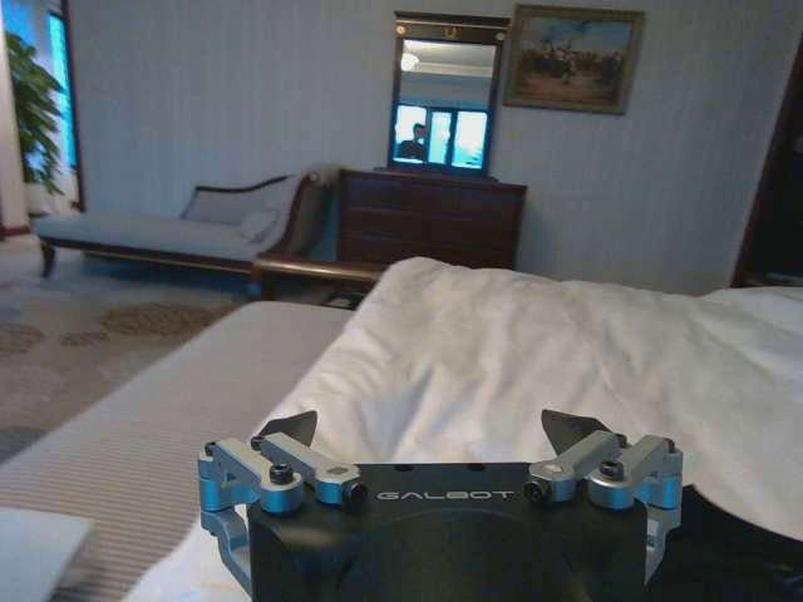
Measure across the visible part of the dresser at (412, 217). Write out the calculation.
Real size ~ 110.3 cm
Opposite edges: (342, 215), (520, 222)
Size in pixels = sqrt((520 - 342)**2 + (222 - 215)**2) = 178 px
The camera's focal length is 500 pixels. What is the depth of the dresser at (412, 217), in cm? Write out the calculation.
Depth = focal length * real size / size in pixels = 500 * 110.3 / 178 = 309.8 cm
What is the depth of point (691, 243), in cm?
339.1
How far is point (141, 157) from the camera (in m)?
3.647
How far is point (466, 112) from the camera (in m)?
3.305
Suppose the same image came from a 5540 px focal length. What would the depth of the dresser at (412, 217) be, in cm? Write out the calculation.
Depth = focal length * real size / size in pixels = 5540 * 110.3 / 178 = 3432.9 cm
